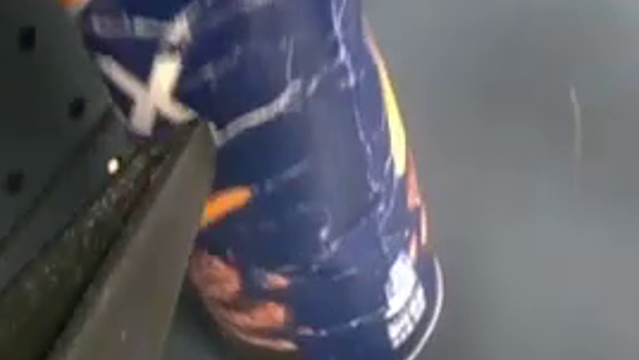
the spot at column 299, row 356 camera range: 196 mm
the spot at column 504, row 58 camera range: 289 mm
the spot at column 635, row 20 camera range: 288 mm
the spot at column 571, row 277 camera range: 236 mm
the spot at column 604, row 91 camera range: 273 mm
